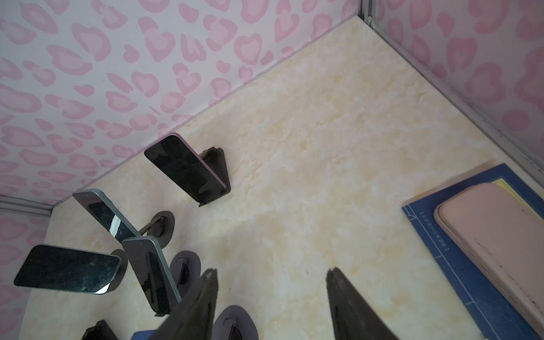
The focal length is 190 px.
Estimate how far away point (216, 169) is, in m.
0.44
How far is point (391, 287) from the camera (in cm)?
25.7
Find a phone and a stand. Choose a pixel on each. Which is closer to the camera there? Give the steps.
Phone: pixel (59, 268), depth: about 37.5 cm
Stand: pixel (159, 228), depth: about 44.0 cm
Depths: 37.5 < 44.0
Answer: phone
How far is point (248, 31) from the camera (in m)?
0.45
